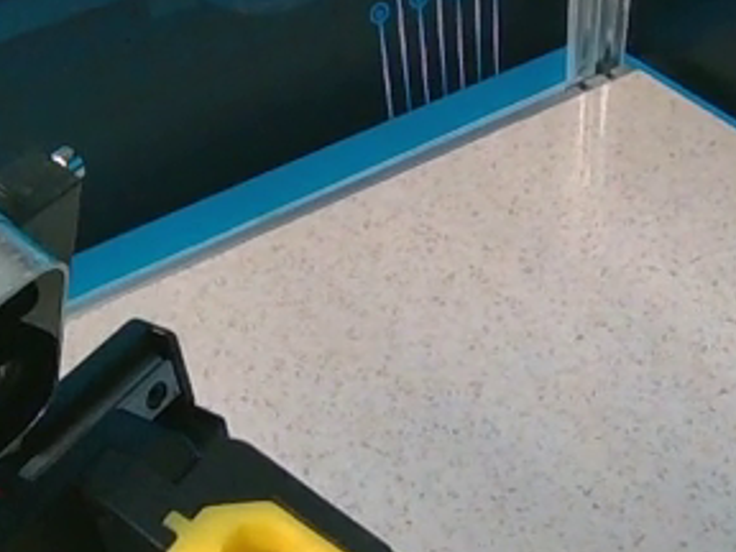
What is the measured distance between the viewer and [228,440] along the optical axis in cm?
17.8

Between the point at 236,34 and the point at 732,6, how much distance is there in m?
0.386

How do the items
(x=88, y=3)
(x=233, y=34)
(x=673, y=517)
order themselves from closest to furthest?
1. (x=673, y=517)
2. (x=88, y=3)
3. (x=233, y=34)

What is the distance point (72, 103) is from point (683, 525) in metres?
0.490

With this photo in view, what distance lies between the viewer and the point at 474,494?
0.560 meters

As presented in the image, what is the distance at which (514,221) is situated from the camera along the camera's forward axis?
737 millimetres

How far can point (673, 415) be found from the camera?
0.589 m

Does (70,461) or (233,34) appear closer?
(70,461)

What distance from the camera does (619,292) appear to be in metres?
0.671

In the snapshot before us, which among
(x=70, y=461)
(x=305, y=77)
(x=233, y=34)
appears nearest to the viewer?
(x=70, y=461)

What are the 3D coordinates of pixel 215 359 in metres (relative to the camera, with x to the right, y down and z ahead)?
(-0.100, 0.055, 0.661)

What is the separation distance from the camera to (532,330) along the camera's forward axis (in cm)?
65.2

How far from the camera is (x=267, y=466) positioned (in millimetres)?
176

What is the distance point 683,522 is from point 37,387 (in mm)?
461

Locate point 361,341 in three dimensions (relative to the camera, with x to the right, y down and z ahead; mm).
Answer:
(-4, 44, 661)

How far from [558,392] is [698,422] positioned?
0.085 m

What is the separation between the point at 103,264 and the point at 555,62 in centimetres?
44.5

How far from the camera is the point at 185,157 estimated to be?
0.783 metres

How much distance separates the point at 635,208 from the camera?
73.6 centimetres

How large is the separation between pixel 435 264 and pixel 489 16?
27.0 centimetres

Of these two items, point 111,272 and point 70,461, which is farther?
point 111,272

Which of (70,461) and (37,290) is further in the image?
(70,461)

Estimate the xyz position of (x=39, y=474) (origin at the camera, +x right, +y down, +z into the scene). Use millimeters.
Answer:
(-57, 35, 173)
